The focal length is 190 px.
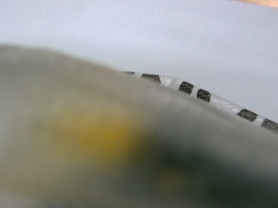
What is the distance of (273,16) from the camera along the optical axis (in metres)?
0.12

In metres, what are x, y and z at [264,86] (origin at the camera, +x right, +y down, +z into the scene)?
(0.076, -0.010, 0.108)

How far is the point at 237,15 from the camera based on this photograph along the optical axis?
0.434 ft

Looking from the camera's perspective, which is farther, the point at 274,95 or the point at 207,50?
the point at 207,50

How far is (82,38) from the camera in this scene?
16.1cm

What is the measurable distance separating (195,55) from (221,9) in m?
0.05

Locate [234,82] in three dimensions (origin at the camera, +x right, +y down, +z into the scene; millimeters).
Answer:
(60, -13, 113)

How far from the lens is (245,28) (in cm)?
12.6

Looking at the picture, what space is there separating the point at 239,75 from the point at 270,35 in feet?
0.13

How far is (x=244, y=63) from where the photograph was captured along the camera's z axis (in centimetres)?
11.6

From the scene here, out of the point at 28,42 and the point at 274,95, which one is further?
the point at 28,42

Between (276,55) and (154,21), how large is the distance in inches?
3.58

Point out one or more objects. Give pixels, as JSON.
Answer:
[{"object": "black-marked strip", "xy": [196, 92]}, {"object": "blurred film", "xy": [101, 143]}]

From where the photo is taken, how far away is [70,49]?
0.16 m

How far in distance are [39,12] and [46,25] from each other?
23mm

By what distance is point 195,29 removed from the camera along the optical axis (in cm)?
13.6

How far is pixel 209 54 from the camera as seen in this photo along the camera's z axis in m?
0.12

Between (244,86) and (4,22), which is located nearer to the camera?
(244,86)
